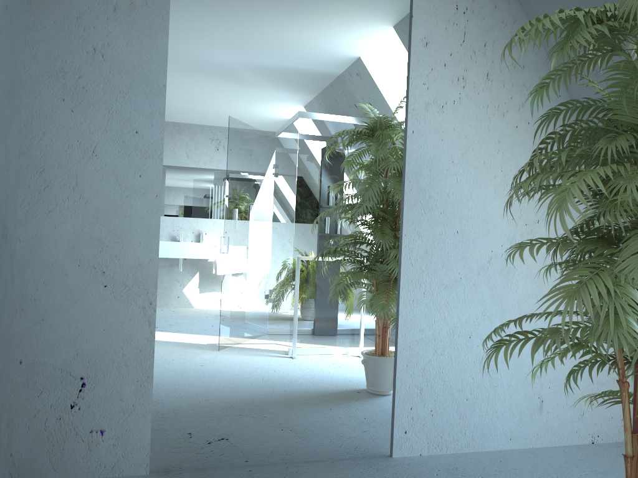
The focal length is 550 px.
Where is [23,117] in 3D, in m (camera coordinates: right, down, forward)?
(-1.16, -0.47, 2.16)

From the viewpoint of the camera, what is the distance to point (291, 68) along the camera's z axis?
247 centimetres

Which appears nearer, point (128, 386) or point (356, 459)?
point (128, 386)

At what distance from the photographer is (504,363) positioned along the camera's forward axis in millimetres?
2761

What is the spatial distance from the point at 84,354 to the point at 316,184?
1207 mm

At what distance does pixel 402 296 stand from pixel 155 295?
1.12 meters

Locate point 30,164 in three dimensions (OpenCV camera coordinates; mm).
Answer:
(-1135, -295, 2171)

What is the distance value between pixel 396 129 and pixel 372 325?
3.05 ft

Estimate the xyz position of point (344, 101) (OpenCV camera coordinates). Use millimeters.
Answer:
(116, -630, 2533)

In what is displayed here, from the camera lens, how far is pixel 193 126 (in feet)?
7.72

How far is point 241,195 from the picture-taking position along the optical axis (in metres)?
2.41

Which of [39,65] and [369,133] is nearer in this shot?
[39,65]

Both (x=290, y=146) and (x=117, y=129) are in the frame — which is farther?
(x=290, y=146)

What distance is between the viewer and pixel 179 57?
2335 millimetres

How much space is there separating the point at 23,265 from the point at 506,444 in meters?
2.37

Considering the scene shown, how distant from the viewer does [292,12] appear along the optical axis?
246cm

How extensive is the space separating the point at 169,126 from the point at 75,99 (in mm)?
377

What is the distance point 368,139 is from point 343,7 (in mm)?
613

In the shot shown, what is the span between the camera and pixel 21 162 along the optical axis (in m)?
2.16

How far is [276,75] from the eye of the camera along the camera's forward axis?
96.4 inches

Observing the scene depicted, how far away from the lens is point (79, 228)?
87.5 inches
